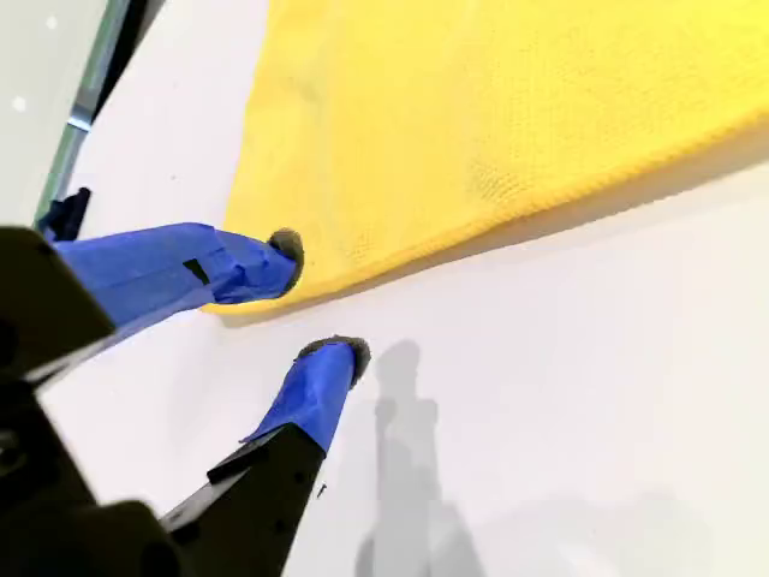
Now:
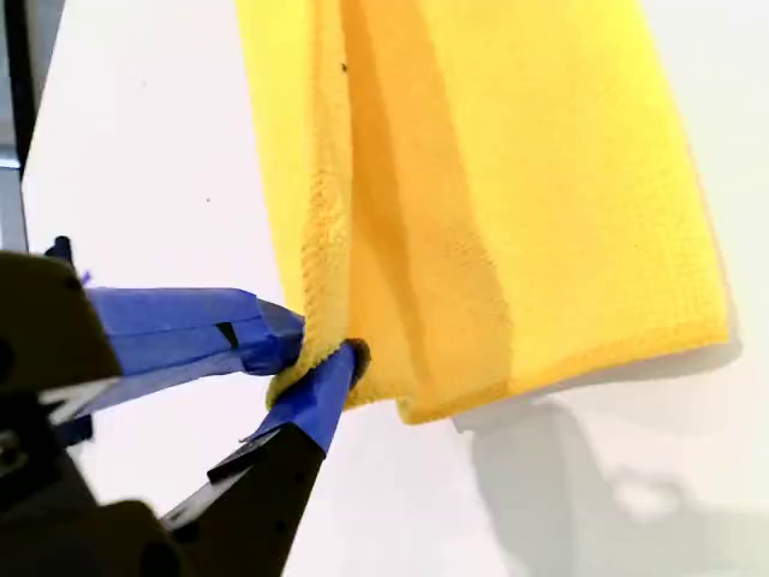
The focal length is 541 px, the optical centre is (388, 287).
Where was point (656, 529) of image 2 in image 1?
[259, 415]
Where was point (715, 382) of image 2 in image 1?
[312, 316]
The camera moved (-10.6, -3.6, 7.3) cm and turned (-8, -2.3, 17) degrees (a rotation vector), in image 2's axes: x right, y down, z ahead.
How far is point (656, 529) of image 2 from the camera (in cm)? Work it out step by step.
Match in image 1: (259, 415)
Lens distortion: small
With the camera's turn undone = (259, 415) rotated by (8, 2.3, -17) degrees = (315, 365)
Disparity in x = 315 - 656 = -341 px
Pixels from centre = 315 - 388 = -73 px
Depth = (focal length × move right - pixels from centre × move ahead) / disparity = (541 × (-10.6) - (-73) × 7.3) / (-341) = (-5734.6 - (-532.9)) / (-341) = -5201.7 / (-341) = 15.3 cm
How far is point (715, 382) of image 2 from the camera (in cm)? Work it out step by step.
Match in image 1: (312, 316)
Lens distortion: small
With the camera's turn undone = (312, 316) rotated by (8, 2.3, -17) degrees = (334, 259)
Disparity in x = 334 - 715 = -381 px
Pixels from centre = 334 - 388 = -54 px
Depth = (focal length × move right - pixels from centre × move ahead) / disparity = (541 × (-10.6) - (-54) × 7.3) / (-381) = (-5734.6 - (-394.2)) / (-381) = -5340.4 / (-381) = 14.0 cm
